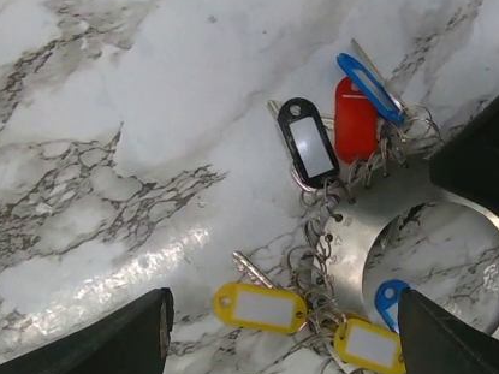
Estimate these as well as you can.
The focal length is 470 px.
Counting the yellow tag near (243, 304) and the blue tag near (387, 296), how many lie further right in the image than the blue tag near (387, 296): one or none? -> none
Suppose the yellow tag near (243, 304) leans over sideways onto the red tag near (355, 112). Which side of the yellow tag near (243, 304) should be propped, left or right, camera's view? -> right
